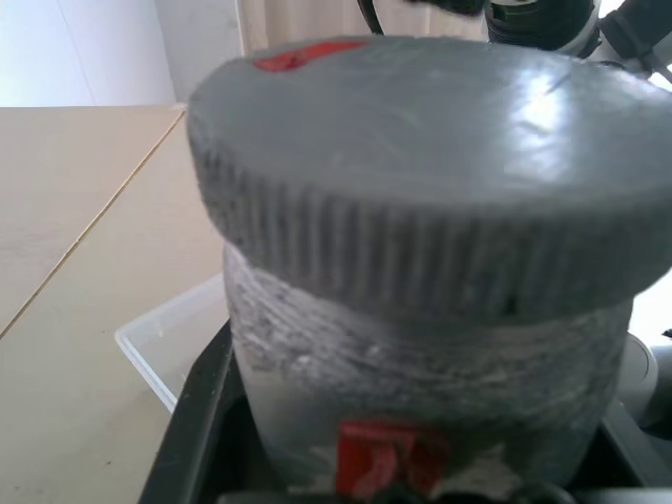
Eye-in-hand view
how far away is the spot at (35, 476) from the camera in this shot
21.1 centimetres
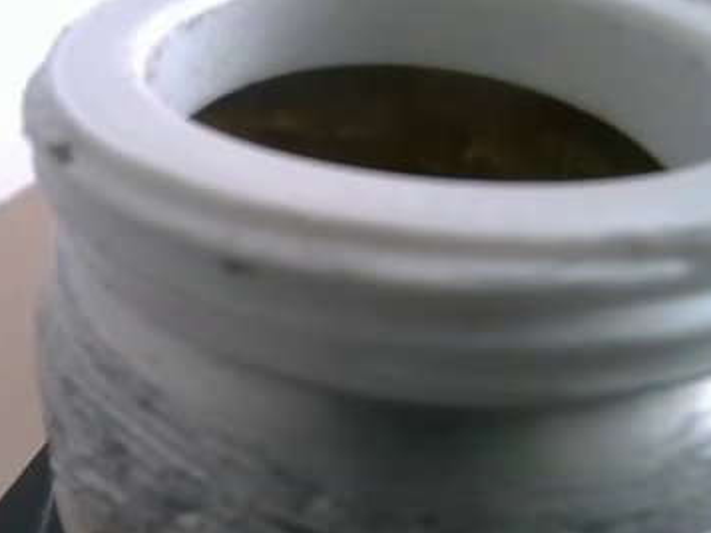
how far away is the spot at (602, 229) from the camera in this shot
5.4 centimetres
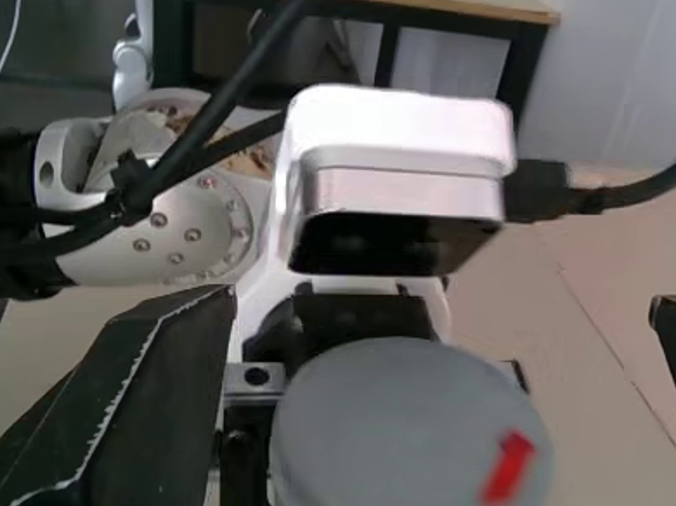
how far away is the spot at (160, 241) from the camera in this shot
23.6 centimetres
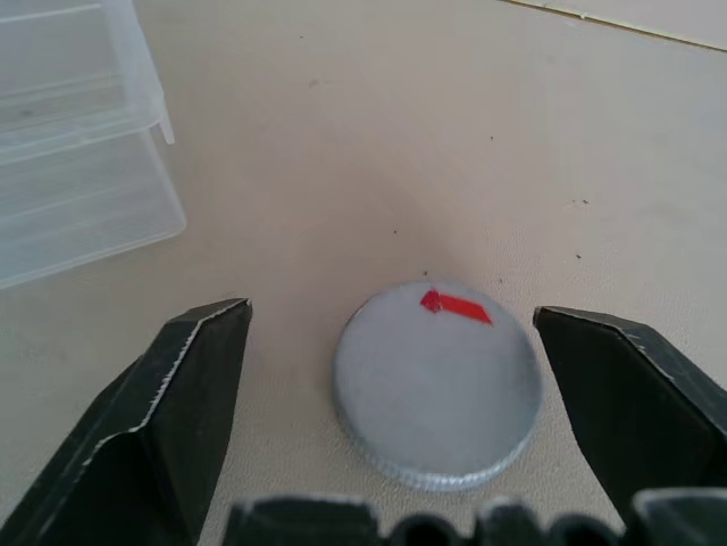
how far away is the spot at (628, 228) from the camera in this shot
14.5 centimetres
